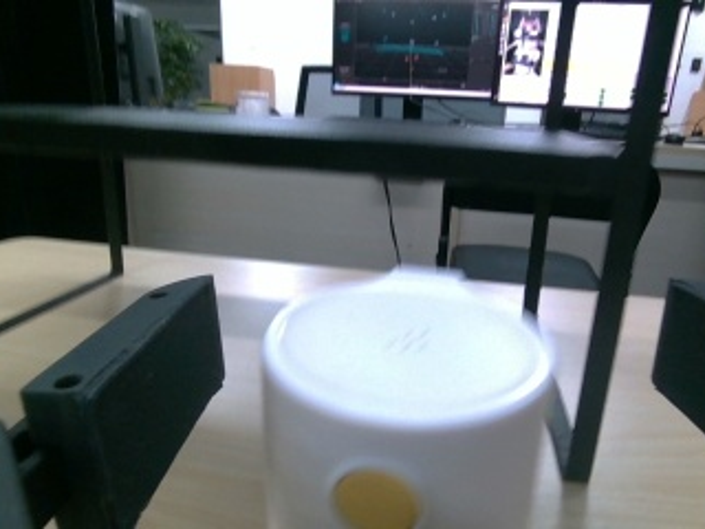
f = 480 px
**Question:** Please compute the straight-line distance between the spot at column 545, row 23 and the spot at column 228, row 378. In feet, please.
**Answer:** Going straight from the spot at column 545, row 23 to the spot at column 228, row 378 covers 5.4ft.

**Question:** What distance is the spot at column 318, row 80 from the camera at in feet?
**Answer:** The spot at column 318, row 80 appears at a camera distance of 7.3ft.

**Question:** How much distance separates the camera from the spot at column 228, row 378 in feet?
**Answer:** The camera is separated from the spot at column 228, row 378 by 1.1ft.

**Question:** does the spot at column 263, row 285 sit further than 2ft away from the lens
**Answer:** no

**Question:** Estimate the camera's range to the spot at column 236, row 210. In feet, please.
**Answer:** Measured from the camera, the spot at column 236, row 210 is 5.4ft away.

